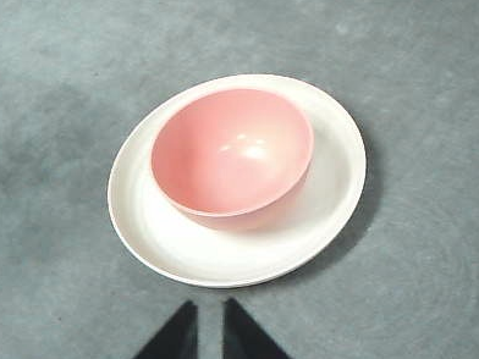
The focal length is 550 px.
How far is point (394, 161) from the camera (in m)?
0.421
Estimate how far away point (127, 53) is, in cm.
57.8
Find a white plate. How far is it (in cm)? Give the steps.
Position in the image: (193, 254)
Opposite edges: (119, 234), (356, 127)
Span in pixels = sqrt((356 - 119)^2 + (234 - 127)^2) = 260 px
Physical span: about 20.0 cm
Distance from the camera = focal length * physical span / span in pixels = 550 * 20.0 / 260 = 42.3 cm
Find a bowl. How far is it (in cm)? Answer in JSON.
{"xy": [231, 154], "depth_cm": 44.0}
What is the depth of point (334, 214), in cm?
39.4
